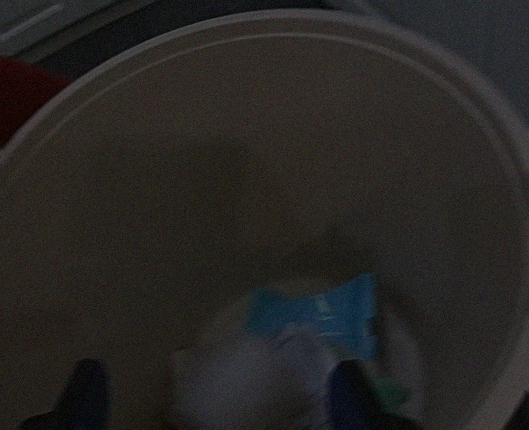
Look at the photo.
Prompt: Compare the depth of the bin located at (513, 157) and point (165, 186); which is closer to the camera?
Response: bin located at (513, 157)

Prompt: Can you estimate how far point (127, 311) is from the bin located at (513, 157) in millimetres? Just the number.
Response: 276

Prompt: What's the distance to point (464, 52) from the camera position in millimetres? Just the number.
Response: 599

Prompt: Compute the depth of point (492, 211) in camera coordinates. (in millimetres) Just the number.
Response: 200

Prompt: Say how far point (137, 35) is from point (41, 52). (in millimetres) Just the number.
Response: 301

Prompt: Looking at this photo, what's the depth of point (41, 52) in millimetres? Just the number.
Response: 1231

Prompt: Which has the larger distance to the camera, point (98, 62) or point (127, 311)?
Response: point (98, 62)

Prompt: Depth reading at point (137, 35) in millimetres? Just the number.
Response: 1172

